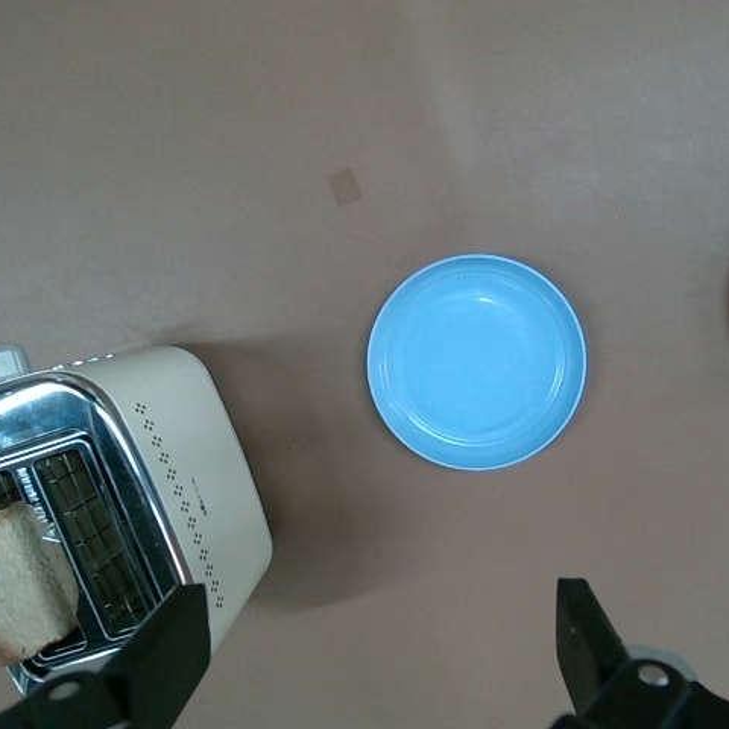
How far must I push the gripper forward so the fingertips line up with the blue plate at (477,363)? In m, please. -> Roughly 0.390 m ahead of the tips.
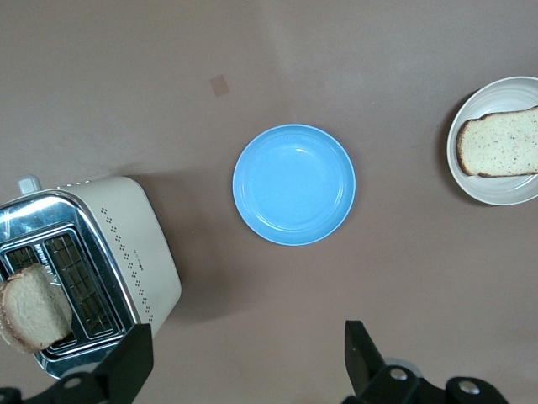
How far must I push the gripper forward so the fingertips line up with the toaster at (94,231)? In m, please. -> Roughly 0.226 m ahead of the tips.
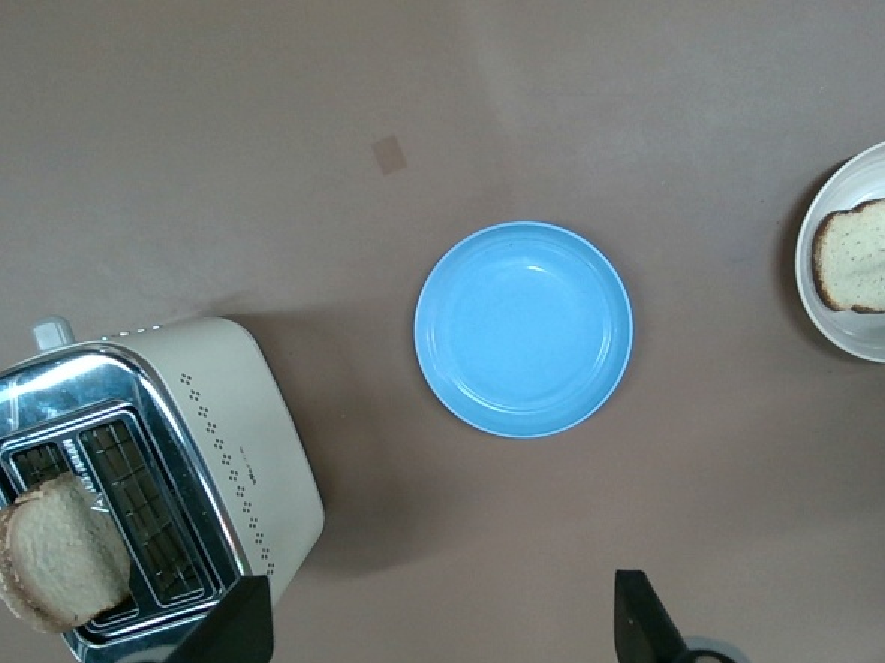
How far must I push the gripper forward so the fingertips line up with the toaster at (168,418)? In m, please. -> Roughly 0.226 m ahead of the tips.
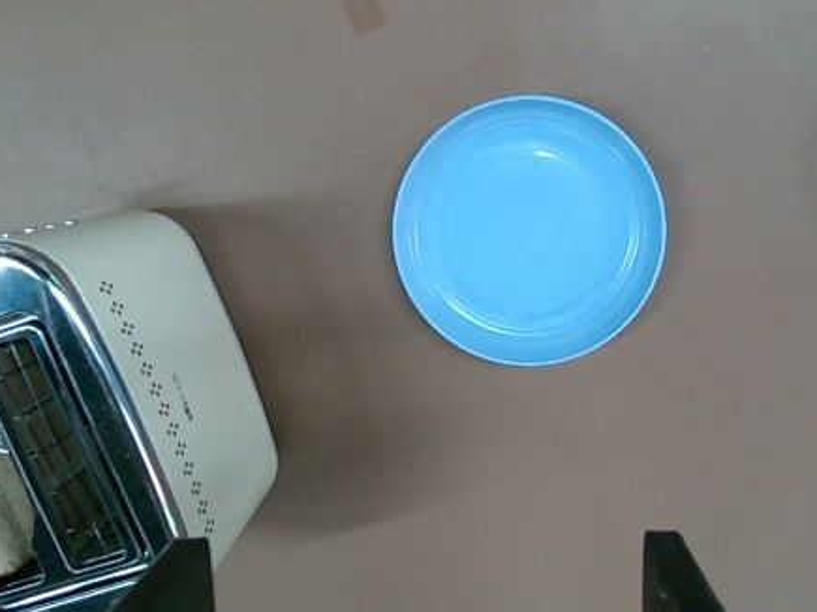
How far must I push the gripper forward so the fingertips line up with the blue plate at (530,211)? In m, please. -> Roughly 0.386 m ahead of the tips.
